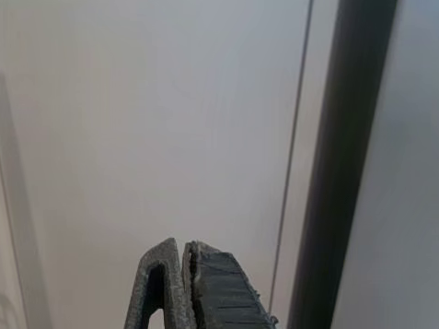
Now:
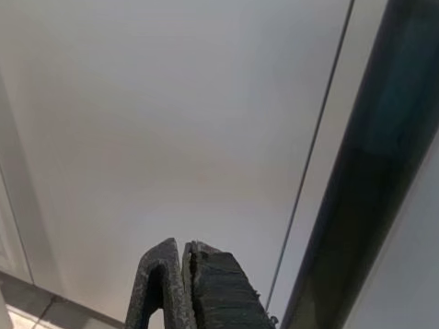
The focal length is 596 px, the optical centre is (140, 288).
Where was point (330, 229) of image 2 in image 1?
out of view
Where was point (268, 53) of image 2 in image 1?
[233, 200]
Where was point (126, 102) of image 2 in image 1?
[130, 243]
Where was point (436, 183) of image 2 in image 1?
[356, 278]
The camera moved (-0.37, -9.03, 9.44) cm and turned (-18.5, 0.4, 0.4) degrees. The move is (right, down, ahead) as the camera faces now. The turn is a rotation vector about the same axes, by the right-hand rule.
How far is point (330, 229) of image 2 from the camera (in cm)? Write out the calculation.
Same point in image 1: out of view, so can't triangulate
Estimated depth ≈ 47.3 cm
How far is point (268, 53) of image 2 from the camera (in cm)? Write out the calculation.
Same point in image 1: (233, 200)
Lens distortion: small
Corrected for the turn = (233, 200) rotated by (18.5, -0.4, -0.4) degrees = (237, -15)
Parallax in y = -15 − 53 = -68 px
Pixels from centre = -15 − 288 = -303 px
Depth = (focal length × move down − pixels from centre × move ahead) ÷ parallax = (596 × (-9.03) − (-303) × 9.44) ÷ (-68) = (-5381.88 − (-2860.32)) ÷ (-68) = -2521.56 ÷ (-68) = 37.1 cm
